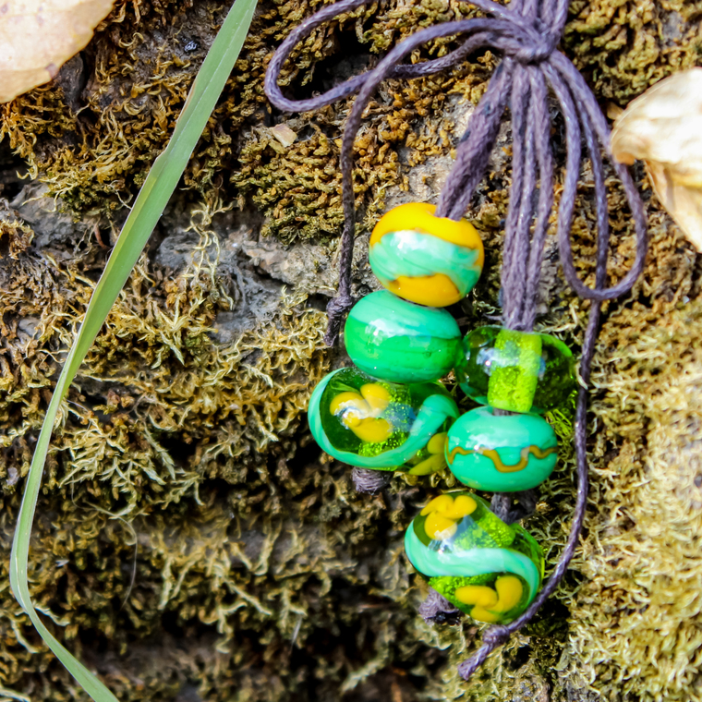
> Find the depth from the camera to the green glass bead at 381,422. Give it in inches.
About 5.1 in
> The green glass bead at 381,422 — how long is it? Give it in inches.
About 0.6 in
